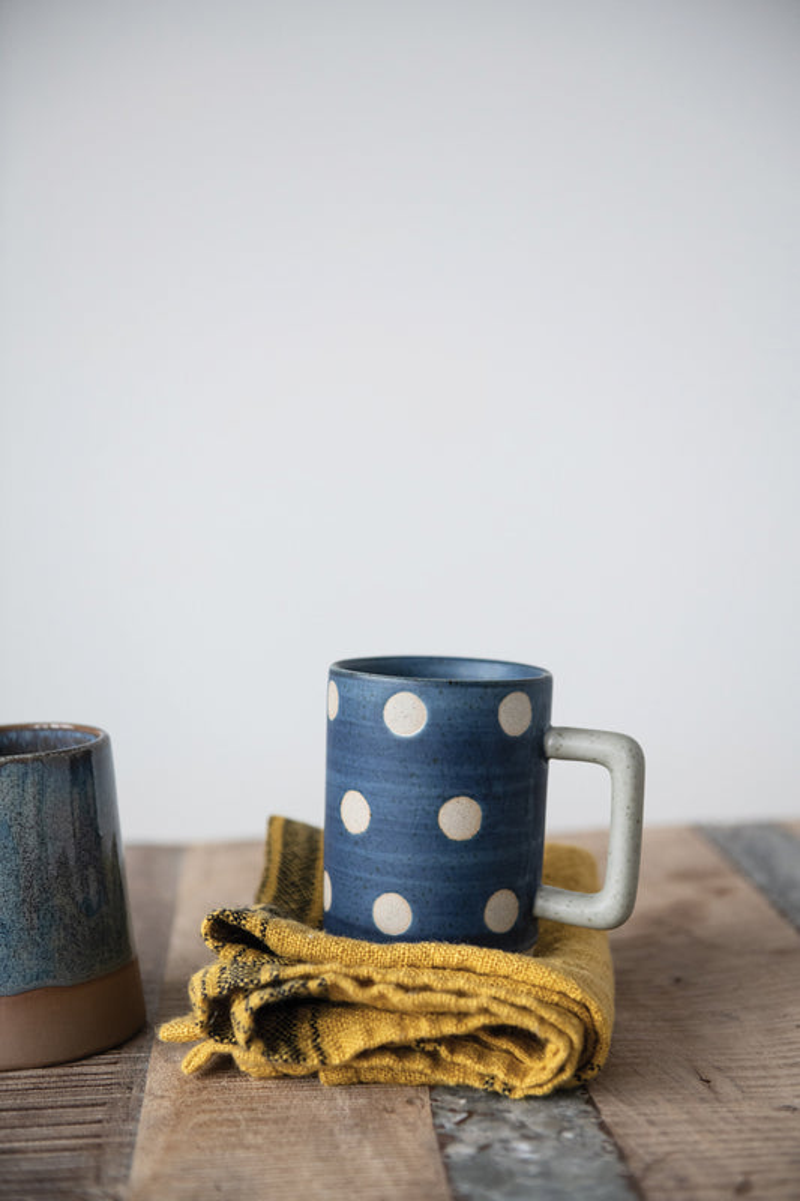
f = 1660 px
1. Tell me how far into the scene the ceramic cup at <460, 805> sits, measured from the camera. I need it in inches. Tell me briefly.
It's about 23.3 inches away.
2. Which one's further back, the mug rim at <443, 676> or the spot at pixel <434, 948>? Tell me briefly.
The mug rim at <443, 676>, it's more distant.
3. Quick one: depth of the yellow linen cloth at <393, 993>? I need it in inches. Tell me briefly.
Approximately 22.0 inches.
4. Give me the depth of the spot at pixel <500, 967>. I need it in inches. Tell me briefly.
Roughly 22.4 inches.
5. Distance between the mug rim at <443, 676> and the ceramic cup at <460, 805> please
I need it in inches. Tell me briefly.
Close to 3.4 inches.
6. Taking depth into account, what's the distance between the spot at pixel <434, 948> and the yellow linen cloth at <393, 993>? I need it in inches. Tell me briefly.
Roughly 1.0 inches.
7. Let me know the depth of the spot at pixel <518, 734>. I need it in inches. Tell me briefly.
23.6 inches from the camera.
